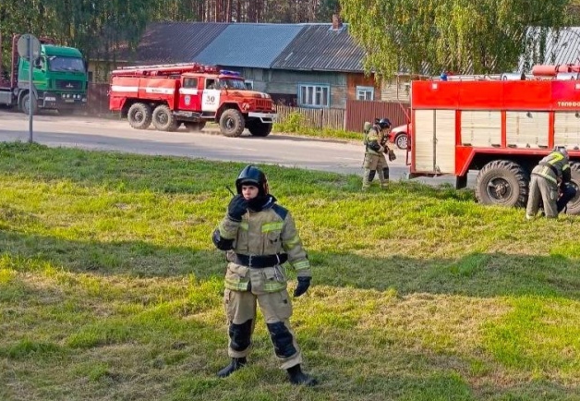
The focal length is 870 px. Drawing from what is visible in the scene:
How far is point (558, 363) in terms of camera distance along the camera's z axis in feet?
21.8

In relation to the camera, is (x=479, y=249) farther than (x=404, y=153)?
No

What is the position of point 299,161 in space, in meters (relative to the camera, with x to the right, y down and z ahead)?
(0.23, -0.93, 20.56)

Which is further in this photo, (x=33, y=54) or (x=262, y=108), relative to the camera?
(x=262, y=108)

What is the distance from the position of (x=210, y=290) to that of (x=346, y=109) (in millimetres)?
24153

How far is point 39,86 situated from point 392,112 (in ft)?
46.4

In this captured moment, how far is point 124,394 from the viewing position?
20.0 ft

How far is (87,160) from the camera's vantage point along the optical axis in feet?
58.6

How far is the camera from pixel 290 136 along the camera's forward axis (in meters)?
30.3

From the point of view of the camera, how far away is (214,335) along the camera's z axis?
24.6 feet

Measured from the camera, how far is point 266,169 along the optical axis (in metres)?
17.3

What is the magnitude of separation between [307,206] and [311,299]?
17.3ft

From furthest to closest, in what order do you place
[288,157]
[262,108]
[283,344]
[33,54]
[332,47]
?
[332,47] → [262,108] → [288,157] → [33,54] → [283,344]

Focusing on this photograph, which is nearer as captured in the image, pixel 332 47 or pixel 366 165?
pixel 366 165

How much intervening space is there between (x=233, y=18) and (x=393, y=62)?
3520 cm

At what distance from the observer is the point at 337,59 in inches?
1536

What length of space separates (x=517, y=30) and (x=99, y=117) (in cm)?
1829

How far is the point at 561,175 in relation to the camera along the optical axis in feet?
42.9

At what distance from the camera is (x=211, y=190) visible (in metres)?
14.9

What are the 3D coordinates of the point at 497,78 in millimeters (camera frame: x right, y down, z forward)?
(3577, -2111, 14859)

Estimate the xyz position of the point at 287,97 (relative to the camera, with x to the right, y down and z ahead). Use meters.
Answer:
(-0.11, -4.89, 41.14)

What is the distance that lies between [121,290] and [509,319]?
13.0ft

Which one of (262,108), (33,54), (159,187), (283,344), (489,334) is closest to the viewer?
(283,344)
